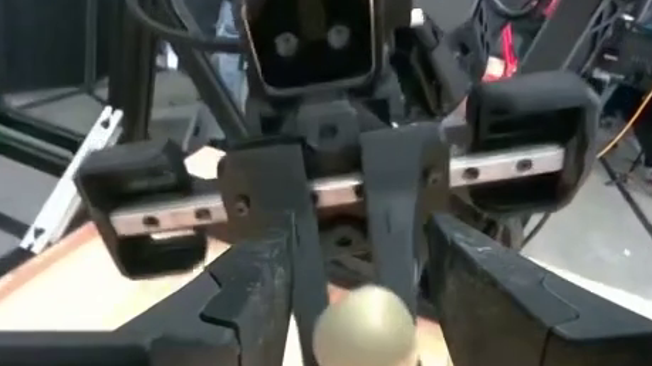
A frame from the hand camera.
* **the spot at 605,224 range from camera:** 274 centimetres.
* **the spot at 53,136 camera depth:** 56 centimetres.
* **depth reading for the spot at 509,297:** 7 centimetres.
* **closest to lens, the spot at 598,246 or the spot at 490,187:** The spot at 490,187.
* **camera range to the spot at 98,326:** 36 centimetres.
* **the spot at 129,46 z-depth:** 43 centimetres.
